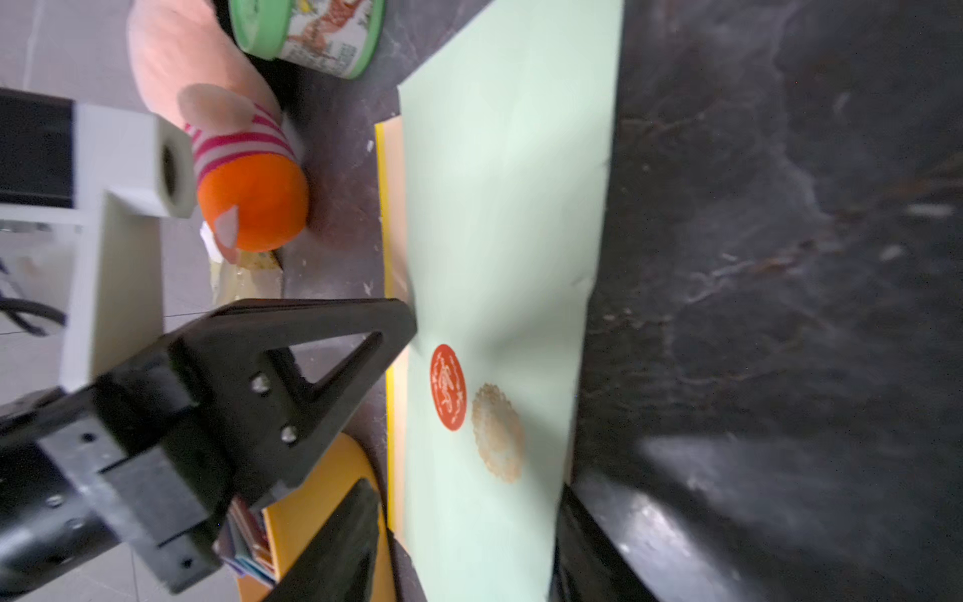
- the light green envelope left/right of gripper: right
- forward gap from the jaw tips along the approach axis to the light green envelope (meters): 0.06
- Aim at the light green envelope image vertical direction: up
